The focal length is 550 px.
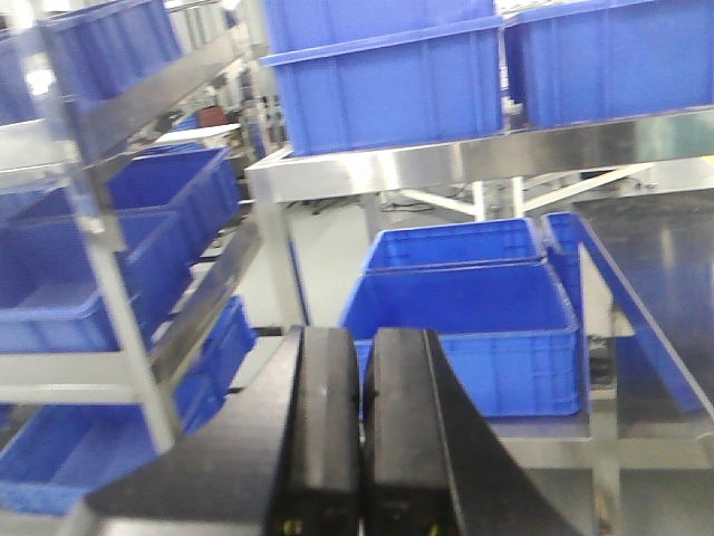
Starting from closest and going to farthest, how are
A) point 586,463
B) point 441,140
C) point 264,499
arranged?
1. point 264,499
2. point 441,140
3. point 586,463

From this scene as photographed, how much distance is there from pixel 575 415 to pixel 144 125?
0.916m

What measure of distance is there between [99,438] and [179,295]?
502 millimetres

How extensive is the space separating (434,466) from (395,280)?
3.863 feet

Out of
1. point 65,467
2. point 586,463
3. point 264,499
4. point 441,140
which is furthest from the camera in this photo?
point 65,467

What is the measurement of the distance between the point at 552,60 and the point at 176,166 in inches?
42.23

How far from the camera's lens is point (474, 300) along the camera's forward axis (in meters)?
1.236

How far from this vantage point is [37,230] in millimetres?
1299

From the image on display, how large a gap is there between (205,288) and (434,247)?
67.7 centimetres

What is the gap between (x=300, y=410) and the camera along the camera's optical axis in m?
0.090

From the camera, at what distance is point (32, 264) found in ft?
4.376

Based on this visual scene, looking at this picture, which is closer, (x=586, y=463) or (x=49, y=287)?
(x=586, y=463)

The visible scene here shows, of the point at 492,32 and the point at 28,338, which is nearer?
the point at 492,32

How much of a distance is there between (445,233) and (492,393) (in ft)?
2.096

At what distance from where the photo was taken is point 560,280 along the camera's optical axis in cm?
120.4

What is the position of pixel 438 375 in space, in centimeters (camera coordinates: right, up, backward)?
(1.7, -2.3, -9.7)

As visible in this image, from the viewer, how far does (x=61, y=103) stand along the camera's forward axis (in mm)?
811

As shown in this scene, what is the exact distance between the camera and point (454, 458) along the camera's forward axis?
7.4cm

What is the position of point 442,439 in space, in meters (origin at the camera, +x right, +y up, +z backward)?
(0.014, -0.028, -0.080)

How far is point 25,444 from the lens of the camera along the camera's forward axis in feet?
4.108

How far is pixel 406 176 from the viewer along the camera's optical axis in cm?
78.2

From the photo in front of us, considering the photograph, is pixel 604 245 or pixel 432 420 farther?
pixel 604 245

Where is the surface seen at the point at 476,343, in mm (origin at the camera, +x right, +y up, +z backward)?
(224, -168, -929)
